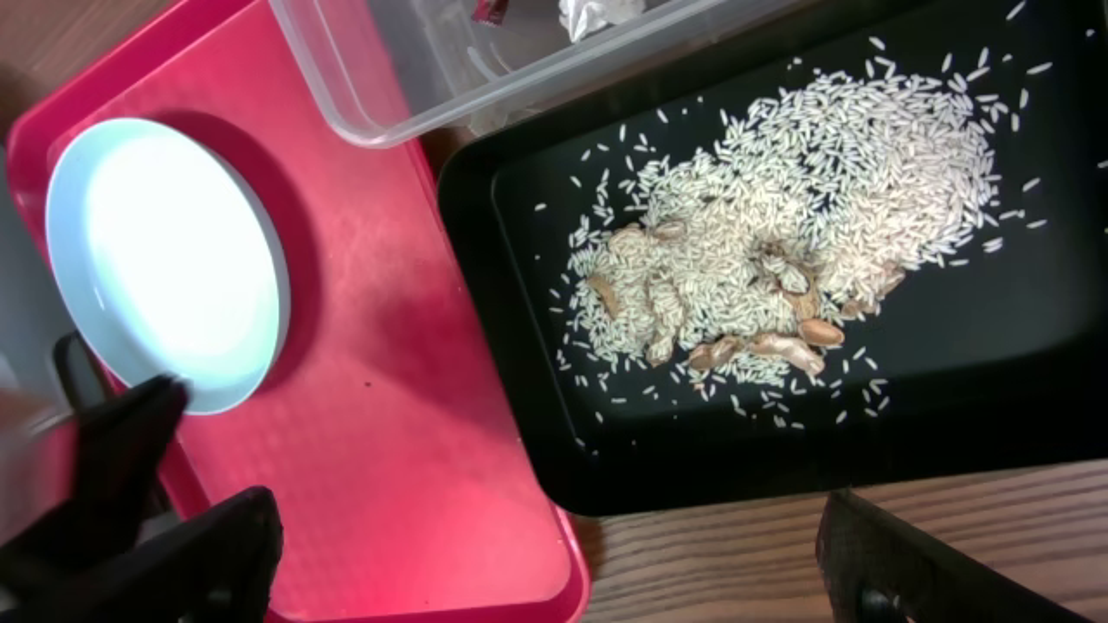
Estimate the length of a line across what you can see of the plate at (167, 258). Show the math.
Physical size ≈ 18.3 cm
Edges: (99, 124), (238, 403)
Apparent size = √((238 - 99)² + (403 - 124)²) = 312 px
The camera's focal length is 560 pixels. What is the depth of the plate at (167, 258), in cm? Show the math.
Distance from the camera = focal length × physical size / apparent size = 560 × 18.3 / 312 = 32.8 cm
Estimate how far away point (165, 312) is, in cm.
37.1
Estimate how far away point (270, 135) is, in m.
0.314
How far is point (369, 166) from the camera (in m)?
0.301
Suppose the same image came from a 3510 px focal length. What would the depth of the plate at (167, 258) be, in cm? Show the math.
Distance from the camera = focal length × physical size / apparent size = 3510 × 18.3 / 312 = 205.9 cm
